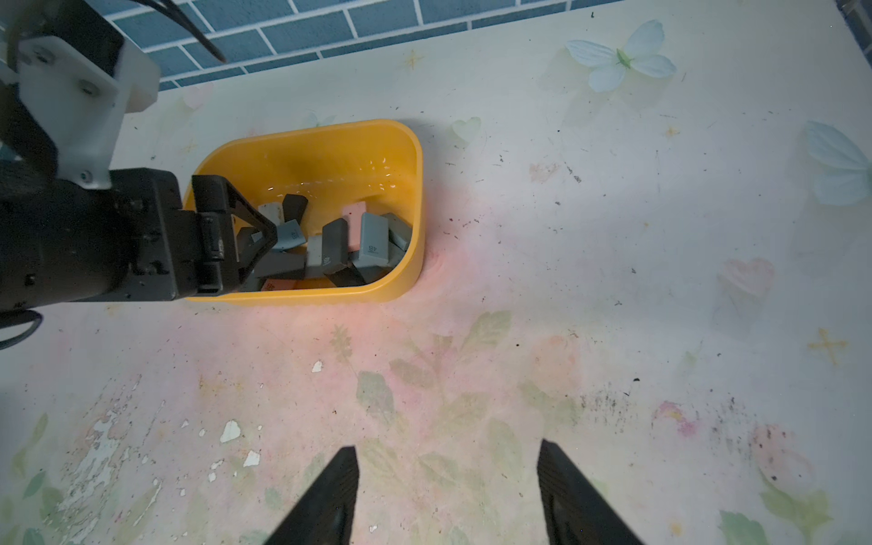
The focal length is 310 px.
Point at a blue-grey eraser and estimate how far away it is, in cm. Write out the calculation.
Position in the image: (374, 224)
Opposite edges: (371, 266), (377, 215)
Size in the image = √((377 − 371)² + (266 − 215)²) = 51 px
Physical size ≈ 4.7 cm
Distance = focal length × physical size ÷ size in the image = 310 × 4.7 ÷ 51 = 28.6 cm
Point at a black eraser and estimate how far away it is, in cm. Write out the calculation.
Position in the image: (334, 233)
Opposite edges: (333, 220), (335, 272)
Size in the image = √((335 − 333)² + (272 − 220)²) = 52 px
Physical size ≈ 4.8 cm
Distance = focal length × physical size ÷ size in the image = 310 × 4.8 ÷ 52 = 28.6 cm
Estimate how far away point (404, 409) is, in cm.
27.4
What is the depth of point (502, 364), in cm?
27.1
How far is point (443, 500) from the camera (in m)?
0.25
